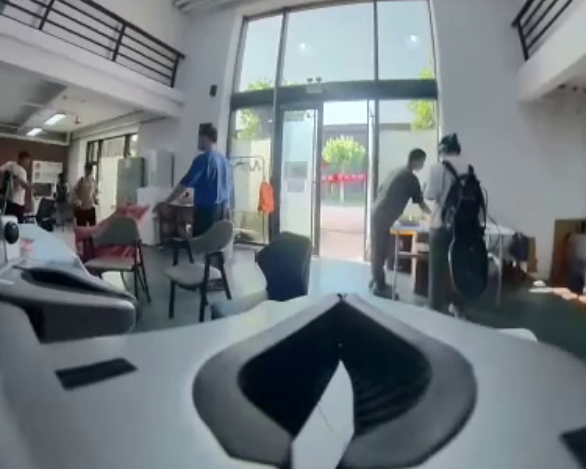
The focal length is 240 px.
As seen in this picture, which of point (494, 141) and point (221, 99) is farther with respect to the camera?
point (221, 99)

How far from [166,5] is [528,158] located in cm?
679.1

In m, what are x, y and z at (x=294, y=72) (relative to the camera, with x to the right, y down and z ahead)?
(-0.076, -2.649, 3.350)

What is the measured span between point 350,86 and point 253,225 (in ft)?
8.921

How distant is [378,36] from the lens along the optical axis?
2.722 meters

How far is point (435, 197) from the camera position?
1579 mm

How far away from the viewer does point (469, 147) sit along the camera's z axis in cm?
240.4

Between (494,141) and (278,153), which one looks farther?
(278,153)

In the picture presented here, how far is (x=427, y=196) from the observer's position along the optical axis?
1.635 meters

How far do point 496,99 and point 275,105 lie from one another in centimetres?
337.7

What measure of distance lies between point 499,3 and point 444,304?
4.425 m

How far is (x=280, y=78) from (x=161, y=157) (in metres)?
2.558

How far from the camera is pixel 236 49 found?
11.588 ft

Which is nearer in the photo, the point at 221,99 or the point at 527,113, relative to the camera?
the point at 527,113

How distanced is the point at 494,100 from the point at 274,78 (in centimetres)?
351.2

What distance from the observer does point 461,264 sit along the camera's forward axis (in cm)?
149.8

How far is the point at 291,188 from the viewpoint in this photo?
3716 mm

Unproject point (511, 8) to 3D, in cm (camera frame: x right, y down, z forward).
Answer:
(320.0, -330.0, 150.4)

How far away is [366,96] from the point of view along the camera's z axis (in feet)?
9.695

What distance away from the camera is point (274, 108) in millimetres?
3480

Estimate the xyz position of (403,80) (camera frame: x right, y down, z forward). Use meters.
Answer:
(1.569, -2.221, 2.683)
